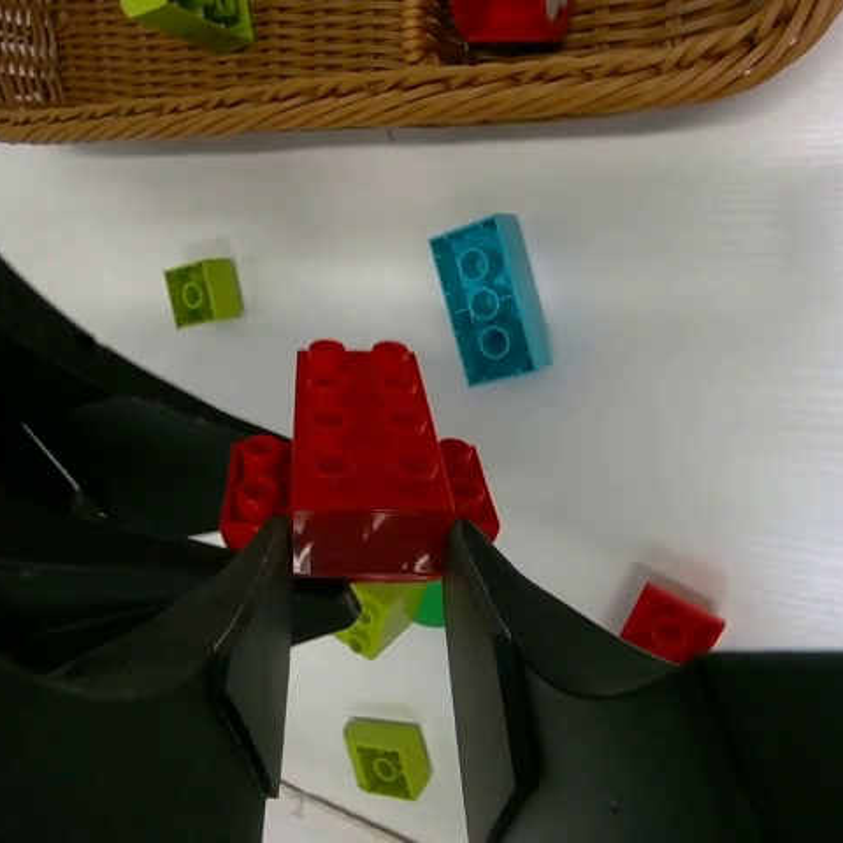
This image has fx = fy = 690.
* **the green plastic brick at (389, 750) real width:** 4.4 centimetres
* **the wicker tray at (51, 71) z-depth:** 38.1 centimetres
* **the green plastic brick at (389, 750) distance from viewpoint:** 36.5 centimetres
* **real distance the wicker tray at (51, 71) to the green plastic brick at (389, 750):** 41.5 centimetres
